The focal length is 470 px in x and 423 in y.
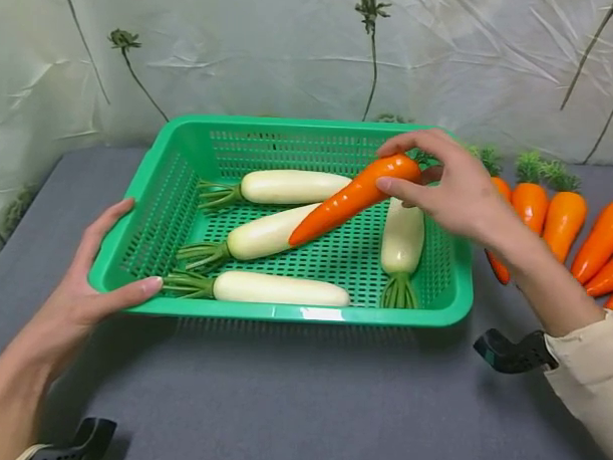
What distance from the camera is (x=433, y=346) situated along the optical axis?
0.501 m

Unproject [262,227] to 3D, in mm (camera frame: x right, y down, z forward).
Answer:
(-48, -4, 540)

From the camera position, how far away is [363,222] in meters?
0.586

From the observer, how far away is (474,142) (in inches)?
24.30

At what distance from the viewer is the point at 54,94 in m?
0.651

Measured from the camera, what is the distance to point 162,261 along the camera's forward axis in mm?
544

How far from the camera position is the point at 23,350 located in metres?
0.421

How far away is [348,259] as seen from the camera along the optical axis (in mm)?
561

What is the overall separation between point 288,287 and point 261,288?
27 mm

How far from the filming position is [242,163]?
0.618m

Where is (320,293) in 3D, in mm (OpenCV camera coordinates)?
(16, 72, 499)

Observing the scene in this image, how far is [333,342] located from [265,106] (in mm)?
368

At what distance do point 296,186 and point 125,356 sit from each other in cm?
26.9

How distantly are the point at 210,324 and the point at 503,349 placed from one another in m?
0.303

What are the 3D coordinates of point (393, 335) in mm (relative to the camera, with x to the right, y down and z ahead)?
(95, 125, 513)

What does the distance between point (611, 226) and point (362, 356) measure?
0.339m

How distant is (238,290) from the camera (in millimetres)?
513
